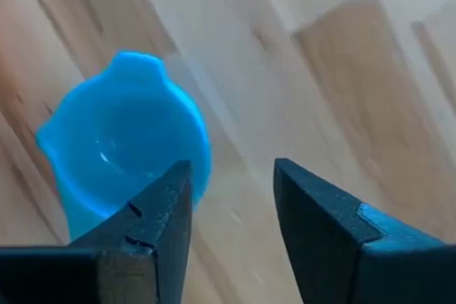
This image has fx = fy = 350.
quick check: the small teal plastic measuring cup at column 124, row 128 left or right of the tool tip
Left
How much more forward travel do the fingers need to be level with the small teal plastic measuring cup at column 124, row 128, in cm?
2.9 centimetres
